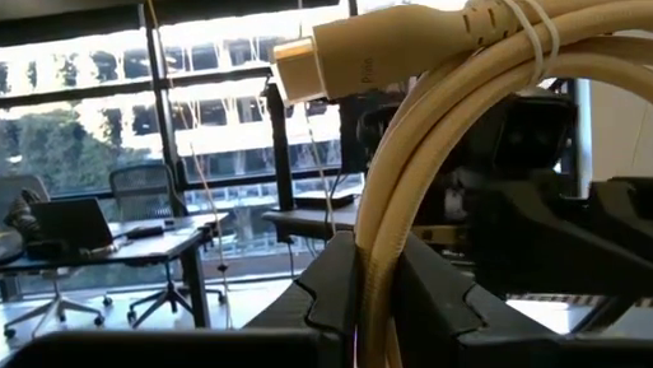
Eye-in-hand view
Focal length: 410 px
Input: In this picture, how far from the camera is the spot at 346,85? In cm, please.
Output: 9.7
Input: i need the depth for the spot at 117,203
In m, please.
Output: 3.090
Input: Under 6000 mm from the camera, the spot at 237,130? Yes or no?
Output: yes
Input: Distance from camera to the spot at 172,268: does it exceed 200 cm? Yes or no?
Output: yes
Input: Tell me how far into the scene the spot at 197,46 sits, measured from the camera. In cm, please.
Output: 315.9
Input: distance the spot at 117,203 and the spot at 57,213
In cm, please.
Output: 103.7
